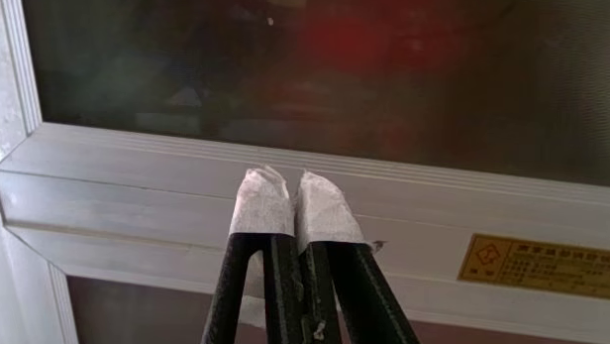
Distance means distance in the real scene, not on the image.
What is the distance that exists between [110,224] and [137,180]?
36 millimetres

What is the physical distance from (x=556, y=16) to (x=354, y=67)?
0.088 metres

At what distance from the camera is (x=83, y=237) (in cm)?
36.1

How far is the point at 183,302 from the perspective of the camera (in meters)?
0.389

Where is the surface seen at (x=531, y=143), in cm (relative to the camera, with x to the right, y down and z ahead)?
(10.9, -1.3, 32.5)

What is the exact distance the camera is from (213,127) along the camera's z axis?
0.324 m

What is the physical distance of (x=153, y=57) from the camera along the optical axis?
305 millimetres

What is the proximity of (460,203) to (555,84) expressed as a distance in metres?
0.073

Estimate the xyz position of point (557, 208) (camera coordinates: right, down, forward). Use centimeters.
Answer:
(12.9, 1.9, 34.2)

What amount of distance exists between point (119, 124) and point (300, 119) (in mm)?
92

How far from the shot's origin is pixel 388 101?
31.6 cm

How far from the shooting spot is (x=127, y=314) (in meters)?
0.398

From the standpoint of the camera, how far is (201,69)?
1.013 ft

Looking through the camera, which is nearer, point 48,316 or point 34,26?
point 34,26

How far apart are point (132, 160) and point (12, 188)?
75mm

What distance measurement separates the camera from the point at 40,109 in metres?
0.316

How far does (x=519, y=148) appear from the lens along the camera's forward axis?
327 millimetres

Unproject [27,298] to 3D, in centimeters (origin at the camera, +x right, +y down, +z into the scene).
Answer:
(-18.0, 8.2, 39.6)

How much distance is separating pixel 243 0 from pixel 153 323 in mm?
217
